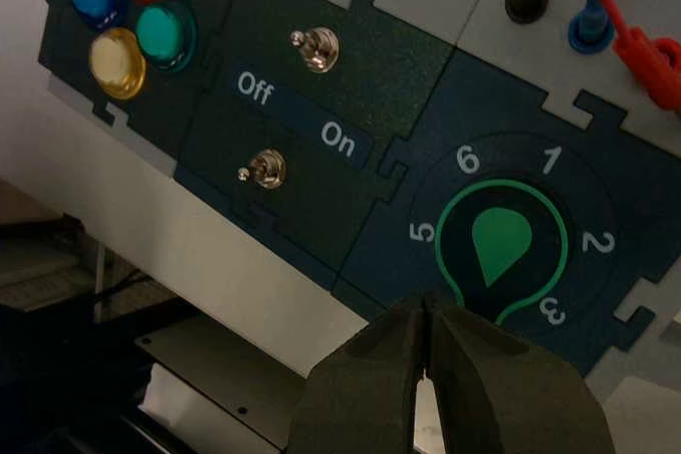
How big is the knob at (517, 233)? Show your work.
Physical span: about 4.1 cm
Endpoints: (446, 281), (556, 208)
Span in the image = sqrt((556 - 446)^2 + (281 - 208)^2) = 132 px
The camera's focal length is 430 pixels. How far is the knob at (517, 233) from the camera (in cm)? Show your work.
Distance = focal length * physical span / span in the image = 430 * 4.1 / 132 = 13.4 cm
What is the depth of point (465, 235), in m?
0.136
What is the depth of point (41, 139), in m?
0.366
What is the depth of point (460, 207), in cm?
13.6
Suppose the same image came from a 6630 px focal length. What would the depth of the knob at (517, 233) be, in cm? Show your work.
Distance = focal length * physical span / span in the image = 6630 * 4.1 / 132 = 205.9 cm
